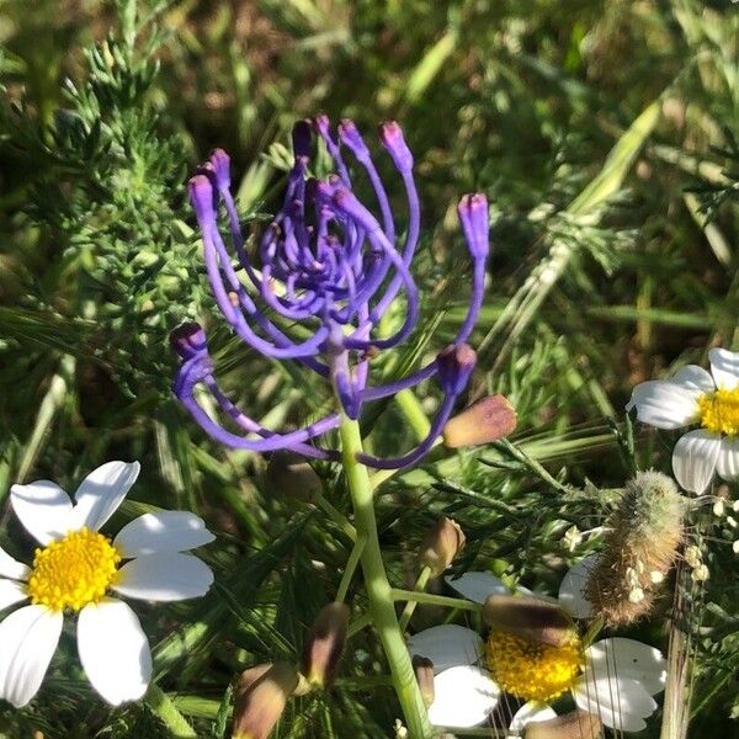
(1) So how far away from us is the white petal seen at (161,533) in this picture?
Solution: Close to 22.6 centimeters.
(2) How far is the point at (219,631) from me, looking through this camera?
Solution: It's about 24.0 centimeters away.
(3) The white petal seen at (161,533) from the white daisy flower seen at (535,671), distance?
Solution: 5.1 centimeters or so.
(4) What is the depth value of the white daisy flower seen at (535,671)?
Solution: Maybe 22.8 centimeters.
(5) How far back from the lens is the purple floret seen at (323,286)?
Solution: 20.6 centimeters, roughly.
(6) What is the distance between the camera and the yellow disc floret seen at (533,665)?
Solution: Depth: 22.8 centimeters.
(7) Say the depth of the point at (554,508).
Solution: The depth is 23.8 centimeters.
